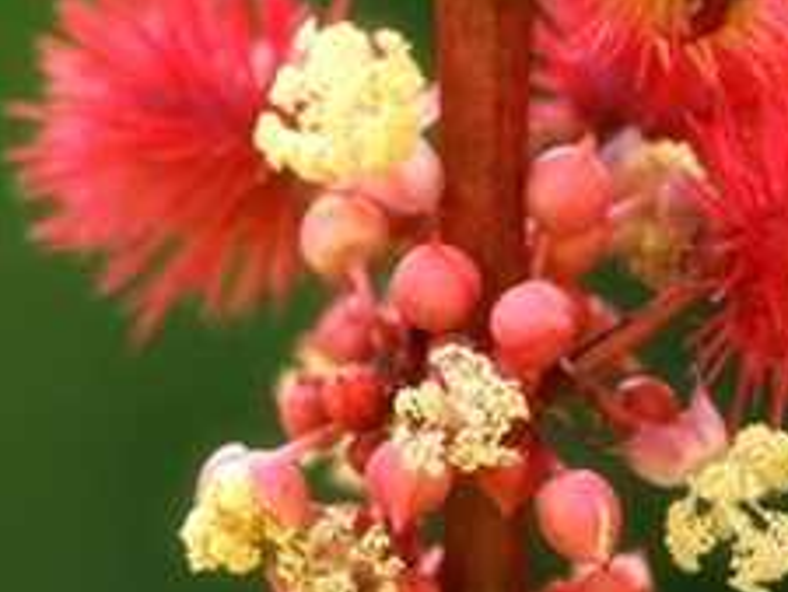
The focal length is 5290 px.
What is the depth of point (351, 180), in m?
0.35
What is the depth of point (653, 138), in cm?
36.4
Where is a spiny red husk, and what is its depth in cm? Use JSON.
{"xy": [169, 127], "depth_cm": 36.7}
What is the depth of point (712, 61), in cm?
34.5
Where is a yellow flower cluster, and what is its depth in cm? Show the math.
Pixel: (747, 513)
Edges: (698, 569), (786, 432)
Span in the image = √((786 - 698)² + (569 - 432)²) = 163 px
Physical span ≈ 1.1 cm
Distance = focal length · physical span / span in the image = 5290 · 1.1 / 163 = 35.7 cm
